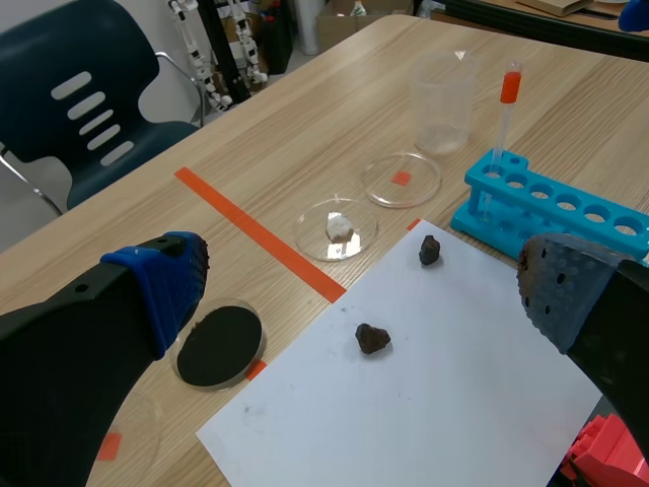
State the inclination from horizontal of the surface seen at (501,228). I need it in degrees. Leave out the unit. 10
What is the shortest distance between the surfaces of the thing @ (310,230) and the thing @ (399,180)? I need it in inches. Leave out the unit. 0.5
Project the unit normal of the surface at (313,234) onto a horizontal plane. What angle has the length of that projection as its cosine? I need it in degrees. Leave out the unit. 90
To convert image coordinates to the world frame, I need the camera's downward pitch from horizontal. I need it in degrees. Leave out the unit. 48
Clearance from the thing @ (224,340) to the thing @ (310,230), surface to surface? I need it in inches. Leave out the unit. 3.2
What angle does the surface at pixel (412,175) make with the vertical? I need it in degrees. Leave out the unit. 90
